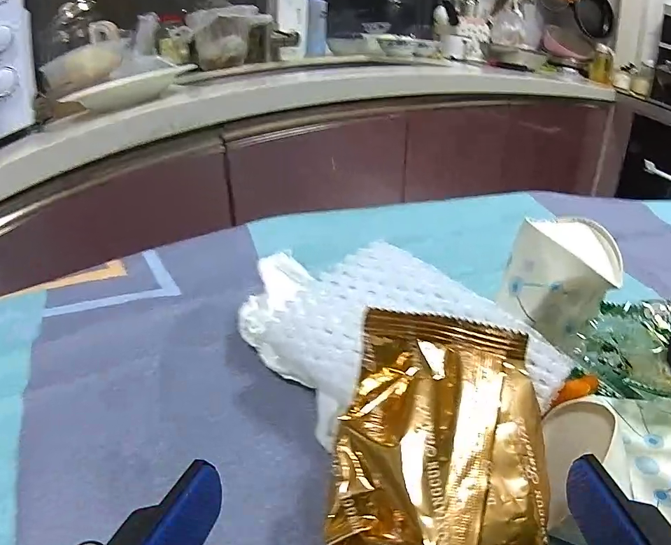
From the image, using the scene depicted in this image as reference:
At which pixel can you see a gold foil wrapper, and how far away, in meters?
[444, 490], 0.097 meters

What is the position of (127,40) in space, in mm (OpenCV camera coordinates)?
(-536, -603, 883)

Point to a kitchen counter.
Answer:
[318, 91]

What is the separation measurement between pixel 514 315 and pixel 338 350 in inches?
3.15

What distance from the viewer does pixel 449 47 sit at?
52.01 inches

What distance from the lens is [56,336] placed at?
0.801 feet

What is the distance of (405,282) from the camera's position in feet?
0.66

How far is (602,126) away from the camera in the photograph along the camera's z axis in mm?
1301

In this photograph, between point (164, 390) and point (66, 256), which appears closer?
point (164, 390)

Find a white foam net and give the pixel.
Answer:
(377, 280)

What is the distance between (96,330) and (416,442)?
0.23 metres

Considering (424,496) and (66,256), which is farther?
(66,256)

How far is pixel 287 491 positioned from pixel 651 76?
2.01m

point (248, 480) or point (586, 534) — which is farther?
point (248, 480)

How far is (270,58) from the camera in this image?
102.4 centimetres

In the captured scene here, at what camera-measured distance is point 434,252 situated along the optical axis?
0.30 m

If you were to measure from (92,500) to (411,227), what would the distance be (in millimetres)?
289

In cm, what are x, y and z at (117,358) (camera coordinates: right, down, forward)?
(-13.0, 4.5, 22.7)

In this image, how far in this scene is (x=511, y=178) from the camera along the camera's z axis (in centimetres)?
105.3

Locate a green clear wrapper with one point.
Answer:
(619, 343)

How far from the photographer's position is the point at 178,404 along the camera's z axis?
199 mm
